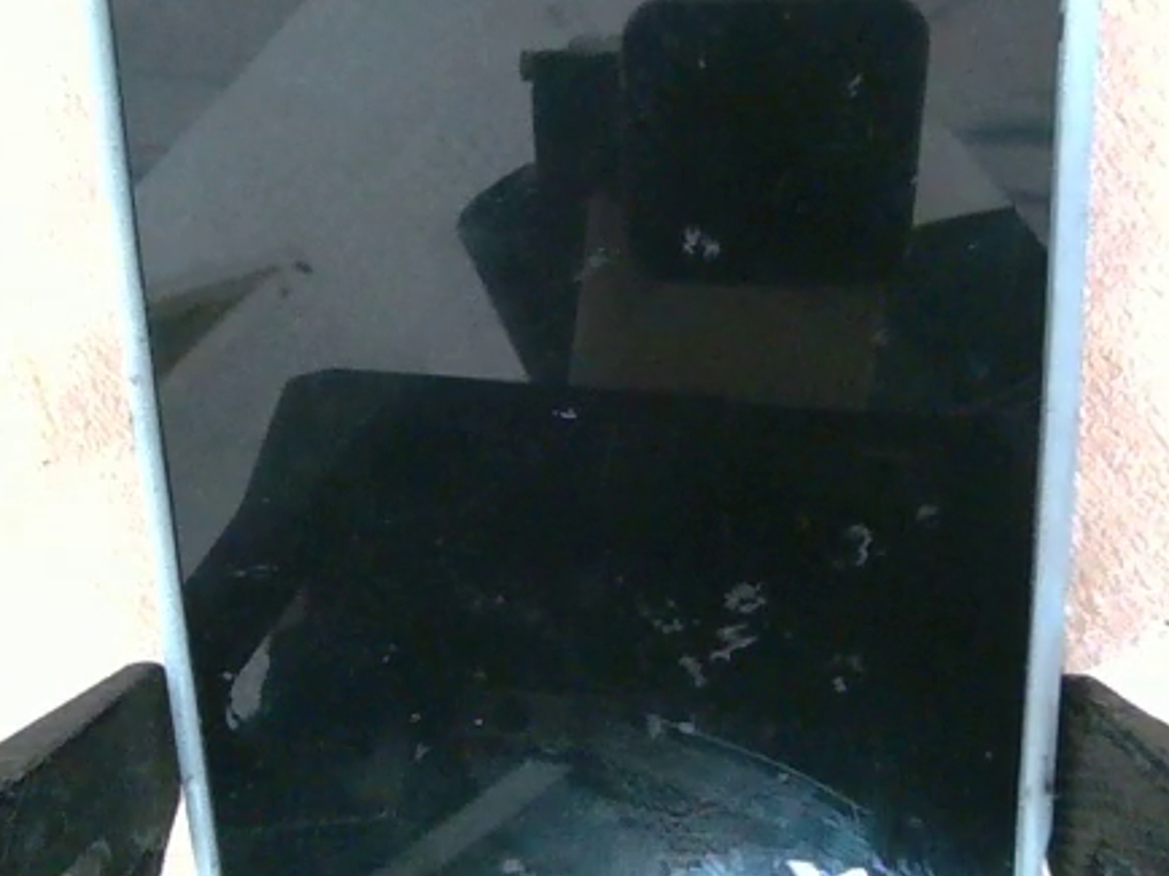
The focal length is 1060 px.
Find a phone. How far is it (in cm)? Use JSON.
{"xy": [610, 106], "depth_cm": 7.5}
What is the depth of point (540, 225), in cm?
7.8
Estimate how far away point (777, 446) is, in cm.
8.0
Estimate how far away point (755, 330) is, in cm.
7.8
